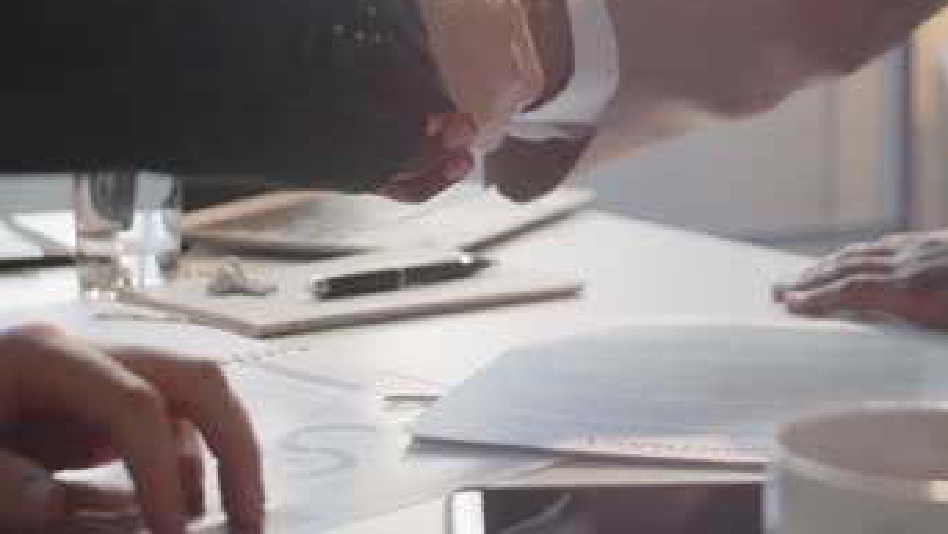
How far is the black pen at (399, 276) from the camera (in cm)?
171.6
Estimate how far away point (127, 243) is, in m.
1.781
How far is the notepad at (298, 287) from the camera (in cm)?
168.9
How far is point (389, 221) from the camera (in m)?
1.949
